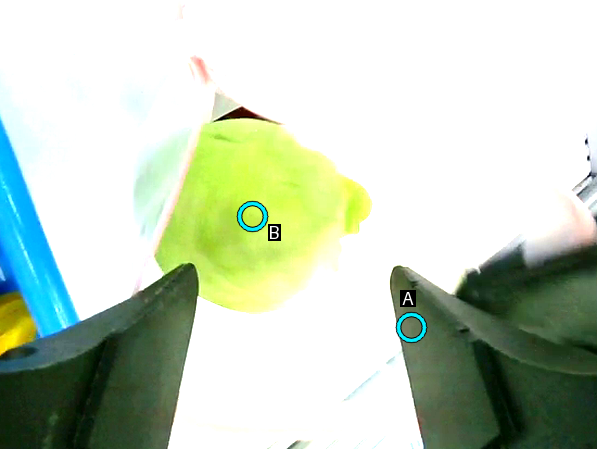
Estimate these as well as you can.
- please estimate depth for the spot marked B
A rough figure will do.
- 17 cm.
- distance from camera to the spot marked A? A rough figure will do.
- 13 cm.
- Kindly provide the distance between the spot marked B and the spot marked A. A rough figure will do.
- 8 cm.
